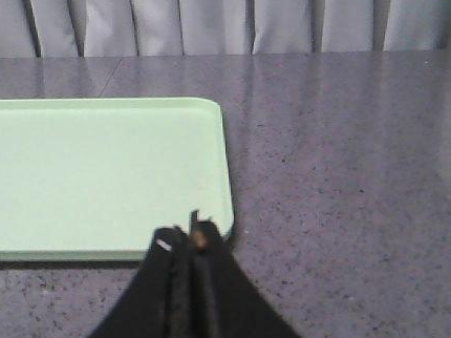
Relative to the gripper, the light-green tray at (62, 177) is on the left.
The light-green tray lies at roughly 402 millimeters from the camera.
